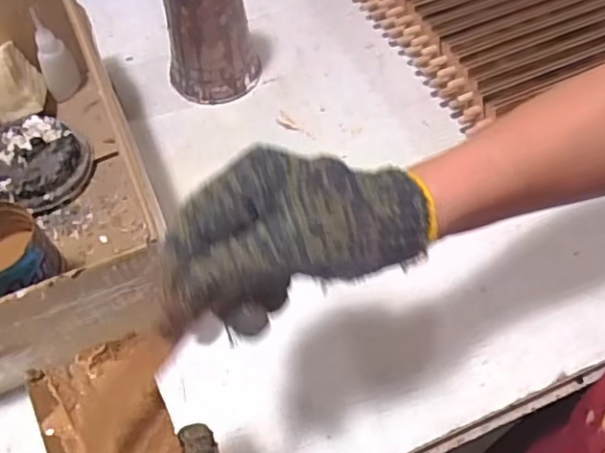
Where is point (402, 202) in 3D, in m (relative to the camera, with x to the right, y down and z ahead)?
(0.048, -0.011, 0.283)

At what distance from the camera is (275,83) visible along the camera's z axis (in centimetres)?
62.4

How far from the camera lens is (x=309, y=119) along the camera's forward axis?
0.606m

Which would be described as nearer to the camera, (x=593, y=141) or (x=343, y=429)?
(x=593, y=141)

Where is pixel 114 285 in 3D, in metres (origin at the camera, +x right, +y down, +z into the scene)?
(-0.126, 0.040, 0.399)

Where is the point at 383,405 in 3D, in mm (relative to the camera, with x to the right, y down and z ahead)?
(63, 137, 453)

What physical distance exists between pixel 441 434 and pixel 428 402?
0.025m

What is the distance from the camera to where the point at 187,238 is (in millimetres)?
266

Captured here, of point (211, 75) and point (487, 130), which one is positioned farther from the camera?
point (211, 75)

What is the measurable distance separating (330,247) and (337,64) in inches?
16.40

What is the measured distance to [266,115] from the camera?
23.94 inches

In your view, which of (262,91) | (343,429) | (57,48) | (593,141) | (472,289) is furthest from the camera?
(262,91)

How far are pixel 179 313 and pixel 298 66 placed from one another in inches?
17.13

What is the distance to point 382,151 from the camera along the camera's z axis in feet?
1.947

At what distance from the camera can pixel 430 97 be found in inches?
24.15

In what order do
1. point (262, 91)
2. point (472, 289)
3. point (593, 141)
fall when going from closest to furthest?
1. point (593, 141)
2. point (472, 289)
3. point (262, 91)

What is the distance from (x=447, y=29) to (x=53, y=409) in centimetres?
50.3

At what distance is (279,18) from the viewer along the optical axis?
26.47 inches

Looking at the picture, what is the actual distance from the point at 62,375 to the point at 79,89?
1.326 ft

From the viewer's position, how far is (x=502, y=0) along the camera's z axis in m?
0.613

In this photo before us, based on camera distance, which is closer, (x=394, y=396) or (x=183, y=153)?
(x=394, y=396)

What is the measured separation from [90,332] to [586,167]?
35.0cm

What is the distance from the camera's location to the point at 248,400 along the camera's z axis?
17.93 inches
